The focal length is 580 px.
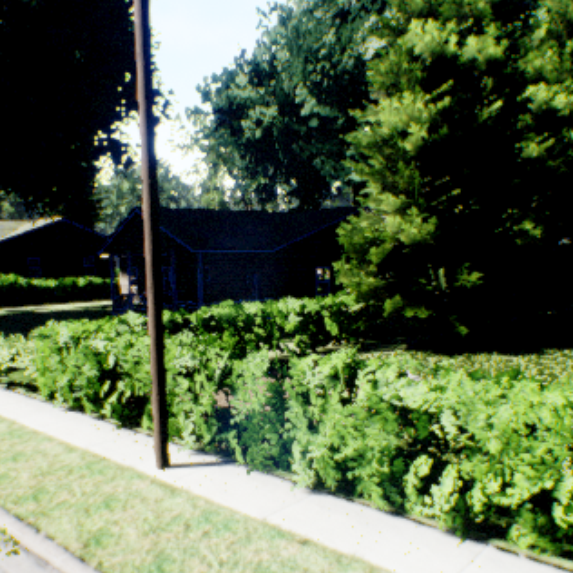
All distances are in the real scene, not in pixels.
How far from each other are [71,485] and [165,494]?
4.64 feet

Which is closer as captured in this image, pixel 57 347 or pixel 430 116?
pixel 57 347

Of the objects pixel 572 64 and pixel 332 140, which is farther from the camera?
pixel 332 140

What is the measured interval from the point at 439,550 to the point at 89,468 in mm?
5110

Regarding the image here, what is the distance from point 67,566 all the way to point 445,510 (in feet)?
13.5

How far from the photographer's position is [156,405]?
8.25 meters

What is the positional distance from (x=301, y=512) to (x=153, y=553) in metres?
1.91

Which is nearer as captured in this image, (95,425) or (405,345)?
(95,425)

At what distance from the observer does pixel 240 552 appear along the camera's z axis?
585 cm

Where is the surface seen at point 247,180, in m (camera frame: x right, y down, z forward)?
(-3.53, -8.74, 50.36)

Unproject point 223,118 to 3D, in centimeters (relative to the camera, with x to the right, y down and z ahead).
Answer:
(-478, -1203, 4375)

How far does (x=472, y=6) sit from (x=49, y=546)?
2201cm

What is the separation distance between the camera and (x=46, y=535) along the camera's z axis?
6.16m

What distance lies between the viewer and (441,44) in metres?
18.6

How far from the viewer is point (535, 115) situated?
26.5m

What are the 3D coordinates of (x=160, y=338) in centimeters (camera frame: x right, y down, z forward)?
(-184, 78, 823)

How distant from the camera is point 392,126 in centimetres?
1841

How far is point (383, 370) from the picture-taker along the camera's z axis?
23.0 feet

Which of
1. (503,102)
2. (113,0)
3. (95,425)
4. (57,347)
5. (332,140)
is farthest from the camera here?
(332,140)

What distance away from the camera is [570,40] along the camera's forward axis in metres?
30.7

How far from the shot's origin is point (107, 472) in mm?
8130

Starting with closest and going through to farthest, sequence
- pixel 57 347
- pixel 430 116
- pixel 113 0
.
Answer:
pixel 57 347, pixel 430 116, pixel 113 0

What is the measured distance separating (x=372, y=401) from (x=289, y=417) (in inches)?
53.5
